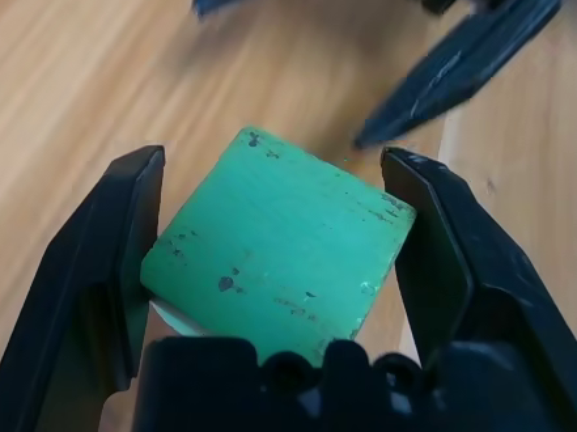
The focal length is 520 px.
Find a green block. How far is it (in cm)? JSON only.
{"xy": [279, 252], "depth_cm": 9.0}
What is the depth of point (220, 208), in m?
0.10
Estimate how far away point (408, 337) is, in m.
0.19
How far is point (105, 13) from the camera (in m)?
0.26
